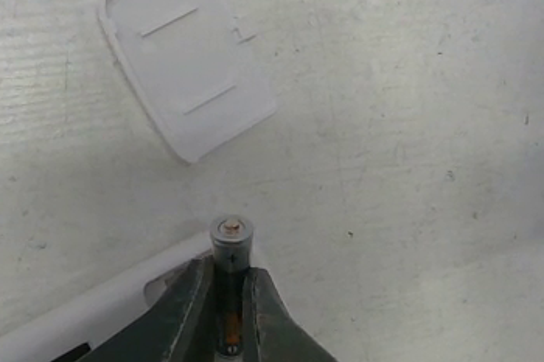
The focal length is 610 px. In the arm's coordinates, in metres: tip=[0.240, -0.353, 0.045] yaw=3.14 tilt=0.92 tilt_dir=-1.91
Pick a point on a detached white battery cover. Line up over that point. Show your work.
Detached white battery cover: at (195, 73)
Going straight down, the gripper lands at: (194, 265)
Gap right in the picture ≈ -0.001 m
Gap up in the picture ≈ 0.054 m
Picture right, in the arm's axes = (cos(yaw), sin(yaw)) = (cos(3.14), sin(3.14)) = (-1.000, 0.002)
Picture up, in the arm's axes = (-sin(yaw), cos(yaw)) = (-0.002, -1.000)
Move = gap right × picture right + gap up × picture up = -0.001 × (-1.000, 0.002) + 0.054 × (-0.002, -1.000) = (0.001, -0.054) m
New position = tip + move = (0.240, -0.353) + (0.001, -0.054) = (0.241, -0.407) m
Distance to move = √(0.001² + (-0.054)²) = 0.054 m
Lined up to begin with (within 0.02 m)? 0.054 ≥ 0.02, so no
